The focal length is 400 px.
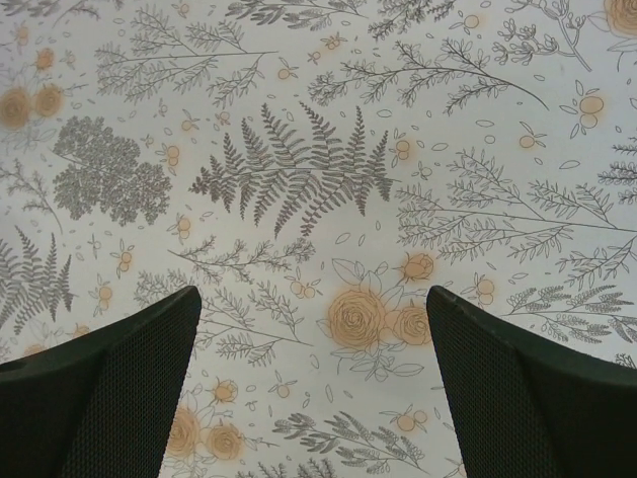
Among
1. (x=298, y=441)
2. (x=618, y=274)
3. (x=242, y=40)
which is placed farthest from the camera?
(x=242, y=40)

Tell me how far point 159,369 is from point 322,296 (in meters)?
0.181

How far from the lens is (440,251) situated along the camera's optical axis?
0.874ft

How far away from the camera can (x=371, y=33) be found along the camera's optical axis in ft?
0.931

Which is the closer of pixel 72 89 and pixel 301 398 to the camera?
pixel 301 398

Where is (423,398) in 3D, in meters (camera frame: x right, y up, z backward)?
(0.071, -0.107, -0.265)

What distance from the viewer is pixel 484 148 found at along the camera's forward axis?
0.859 feet

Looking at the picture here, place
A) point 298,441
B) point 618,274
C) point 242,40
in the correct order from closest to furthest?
1. point 618,274
2. point 298,441
3. point 242,40

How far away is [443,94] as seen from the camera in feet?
0.885

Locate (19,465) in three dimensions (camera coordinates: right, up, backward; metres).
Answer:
(-0.048, -0.037, -0.063)

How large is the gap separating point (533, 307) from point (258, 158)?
21.5 cm

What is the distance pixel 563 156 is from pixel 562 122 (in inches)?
0.87

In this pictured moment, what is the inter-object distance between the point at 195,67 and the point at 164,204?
112 millimetres

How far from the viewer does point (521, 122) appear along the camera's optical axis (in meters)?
0.257

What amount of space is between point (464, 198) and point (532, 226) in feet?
0.148

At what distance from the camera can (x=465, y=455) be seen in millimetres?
112

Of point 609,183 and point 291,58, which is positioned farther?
point 291,58

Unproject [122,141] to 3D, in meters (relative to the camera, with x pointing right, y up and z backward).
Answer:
(-0.166, 0.082, -0.334)

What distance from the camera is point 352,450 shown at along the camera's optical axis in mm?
276

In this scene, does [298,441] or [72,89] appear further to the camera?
[72,89]

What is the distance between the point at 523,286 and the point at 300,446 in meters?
0.190

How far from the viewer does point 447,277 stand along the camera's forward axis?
265 mm

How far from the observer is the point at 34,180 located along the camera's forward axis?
35.6 centimetres
